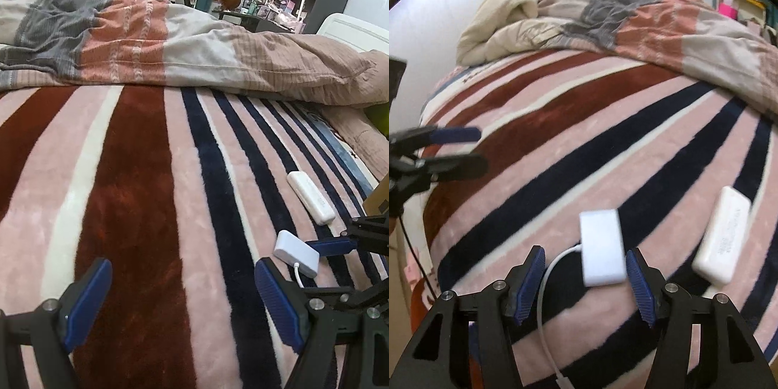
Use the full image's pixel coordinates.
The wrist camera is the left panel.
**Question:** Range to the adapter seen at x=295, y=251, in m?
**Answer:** The depth is 0.182m.

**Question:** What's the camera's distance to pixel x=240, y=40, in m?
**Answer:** 0.393m from the camera.

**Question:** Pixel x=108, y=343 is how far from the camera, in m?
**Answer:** 0.101m or so.

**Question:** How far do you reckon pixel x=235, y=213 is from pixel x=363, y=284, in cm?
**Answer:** About 19.5cm apart.

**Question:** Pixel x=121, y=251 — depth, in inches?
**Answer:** About 5.8in from the camera.

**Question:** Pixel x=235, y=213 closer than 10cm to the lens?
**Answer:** No

